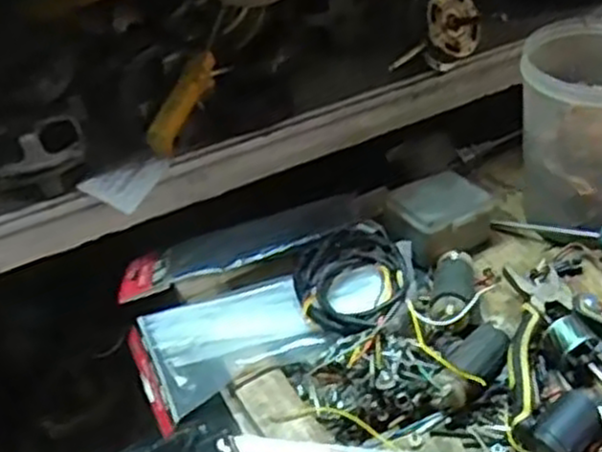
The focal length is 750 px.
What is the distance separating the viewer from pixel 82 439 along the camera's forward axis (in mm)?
907

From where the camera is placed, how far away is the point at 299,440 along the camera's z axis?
0.57 metres

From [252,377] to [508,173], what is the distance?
380 mm

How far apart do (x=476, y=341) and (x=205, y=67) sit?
1.171 ft

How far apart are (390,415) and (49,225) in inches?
14.89

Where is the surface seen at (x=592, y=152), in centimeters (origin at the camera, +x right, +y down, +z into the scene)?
(26.8, -7.0, 66.0)

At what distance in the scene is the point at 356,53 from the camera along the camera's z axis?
0.88 metres

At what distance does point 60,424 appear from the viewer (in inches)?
35.85

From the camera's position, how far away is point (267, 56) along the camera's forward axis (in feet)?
2.88

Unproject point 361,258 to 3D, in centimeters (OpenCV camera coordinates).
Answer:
(5.6, 2.9, 67.2)

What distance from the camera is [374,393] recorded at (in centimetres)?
58.8

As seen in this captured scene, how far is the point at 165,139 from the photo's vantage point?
0.74 meters

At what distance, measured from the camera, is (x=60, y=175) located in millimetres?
744

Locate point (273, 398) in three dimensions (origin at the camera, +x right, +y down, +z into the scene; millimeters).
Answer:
(-19, 137, 604)

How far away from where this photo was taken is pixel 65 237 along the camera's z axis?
2.576ft
